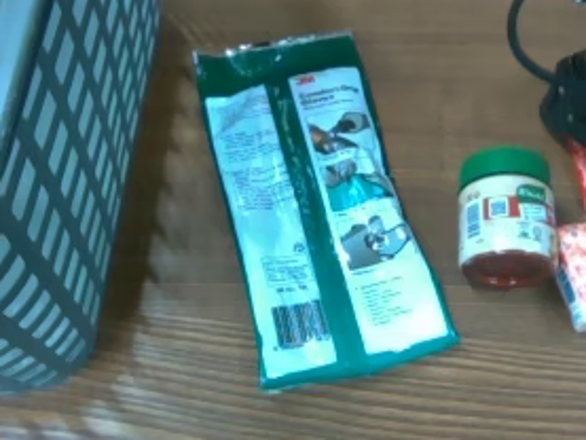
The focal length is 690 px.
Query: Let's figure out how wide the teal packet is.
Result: about 5 inches
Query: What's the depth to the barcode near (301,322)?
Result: about 19 inches
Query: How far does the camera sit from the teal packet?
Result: about 19 inches
